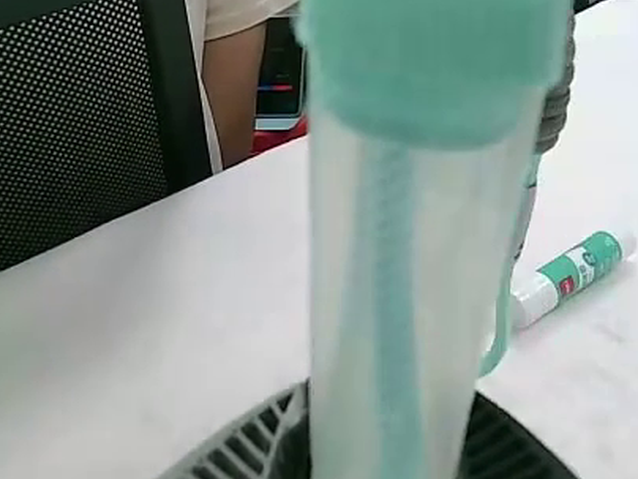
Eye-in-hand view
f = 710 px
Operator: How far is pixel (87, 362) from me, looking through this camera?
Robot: 34.4 centimeters
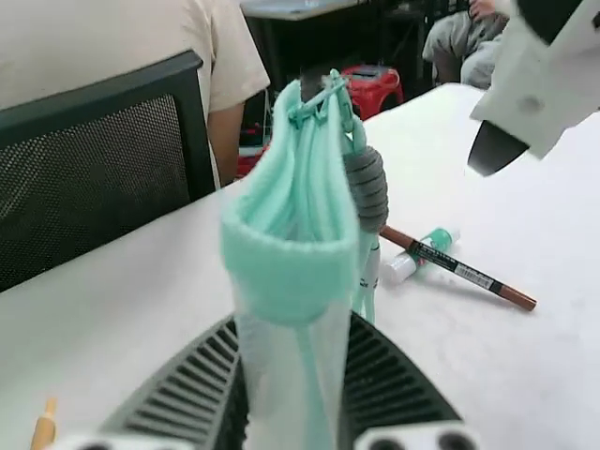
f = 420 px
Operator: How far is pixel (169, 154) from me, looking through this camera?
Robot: 46.0 centimeters
